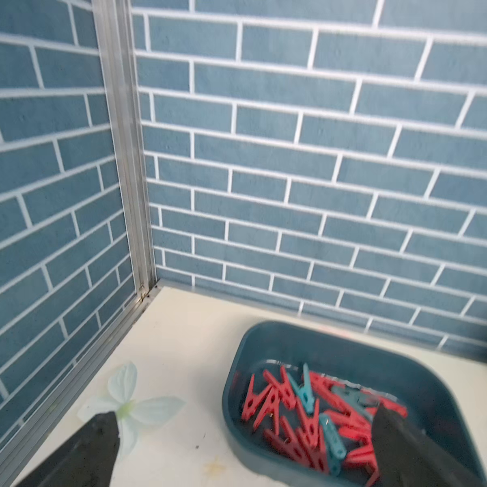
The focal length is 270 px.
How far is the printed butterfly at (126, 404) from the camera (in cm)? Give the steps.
True size: about 7.9 cm
Endpoints: (106, 385), (151, 429)
Size in the image = sqrt((151 - 106)^2 + (429 - 385)^2) = 63 px
Distance = focal length * true size / size in the image = 270 * 7.9 / 63 = 33.9 cm
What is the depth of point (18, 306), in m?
0.317
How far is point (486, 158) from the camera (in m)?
0.335
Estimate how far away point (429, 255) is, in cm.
41.0
